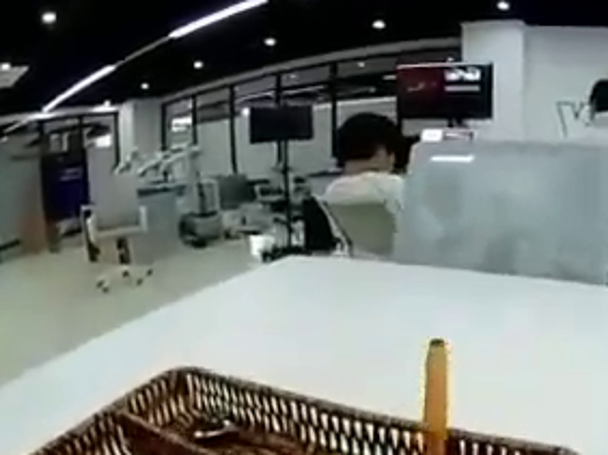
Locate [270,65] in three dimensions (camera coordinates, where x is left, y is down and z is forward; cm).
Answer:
(50.7, -205.0, 557.9)

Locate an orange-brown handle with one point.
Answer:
[436, 434]

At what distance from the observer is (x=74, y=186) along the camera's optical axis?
5.59 metres

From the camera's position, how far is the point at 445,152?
0.96m

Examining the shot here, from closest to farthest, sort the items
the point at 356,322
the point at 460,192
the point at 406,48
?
the point at 356,322 → the point at 460,192 → the point at 406,48

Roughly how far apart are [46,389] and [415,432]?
0.46 metres

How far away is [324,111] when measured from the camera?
544.6 cm

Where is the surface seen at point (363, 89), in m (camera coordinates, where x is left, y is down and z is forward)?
(-0.632, -1.667, 5.312)

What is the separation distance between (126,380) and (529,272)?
720 millimetres

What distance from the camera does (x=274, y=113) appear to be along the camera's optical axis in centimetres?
411.2

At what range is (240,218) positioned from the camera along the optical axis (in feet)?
18.19

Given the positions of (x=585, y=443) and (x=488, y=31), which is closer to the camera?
(x=585, y=443)

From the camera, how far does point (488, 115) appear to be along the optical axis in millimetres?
2487

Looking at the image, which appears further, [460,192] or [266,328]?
[460,192]

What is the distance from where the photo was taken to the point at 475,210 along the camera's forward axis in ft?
2.91

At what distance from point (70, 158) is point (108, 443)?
6.14 meters

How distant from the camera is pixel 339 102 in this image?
5.40m

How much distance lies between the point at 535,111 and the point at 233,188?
353.0cm
